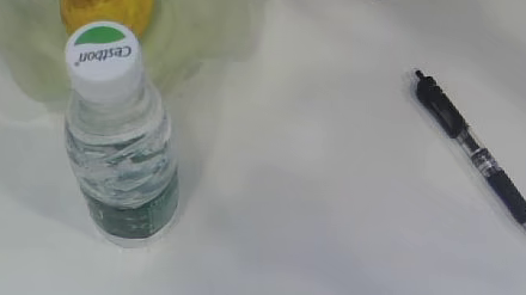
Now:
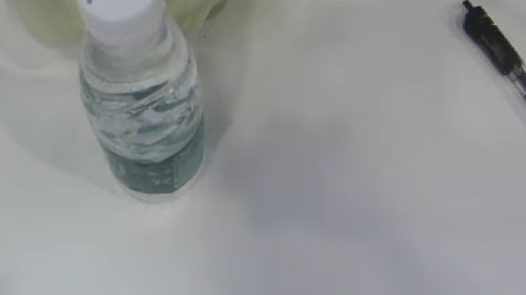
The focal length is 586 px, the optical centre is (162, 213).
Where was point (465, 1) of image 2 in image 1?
[417, 71]
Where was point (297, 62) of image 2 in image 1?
[265, 121]
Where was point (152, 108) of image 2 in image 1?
[130, 158]
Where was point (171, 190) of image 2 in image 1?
[146, 235]
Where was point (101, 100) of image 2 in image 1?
[84, 150]
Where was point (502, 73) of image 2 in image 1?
[450, 136]
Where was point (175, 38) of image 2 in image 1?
[152, 97]
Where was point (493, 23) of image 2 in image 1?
[442, 91]
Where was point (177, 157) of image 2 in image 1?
[152, 204]
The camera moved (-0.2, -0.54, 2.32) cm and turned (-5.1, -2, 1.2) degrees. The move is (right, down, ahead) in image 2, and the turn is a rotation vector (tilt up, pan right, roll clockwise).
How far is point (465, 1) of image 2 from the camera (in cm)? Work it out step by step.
Match in image 1: (417, 71)
Lens distortion: small
With the camera's turn undone = (417, 71) rotated by (5.1, 2, -1.2) degrees = (445, 6)
Shift in x = 445 - 465 = -20 px
Pixels from centre = 445 - 162 = 283 px
Depth = (focal length * move right - pixels from centre * move ahead) / shift = (586 * (-0.2) - 283 * 2.32) / (-20) = (-117.2 - 656.56) / (-20) = -773.76 / (-20) = 38.7 cm
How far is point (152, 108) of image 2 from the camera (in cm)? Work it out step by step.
Match in image 1: (130, 158)
Lens distortion: small
With the camera's turn undone = (130, 158) rotated by (5.1, 2, -1.2) degrees = (149, 105)
Shift in x = 149 - 152 = -3 px, too small to triangulate
Depth by eye ~ 25.8 cm
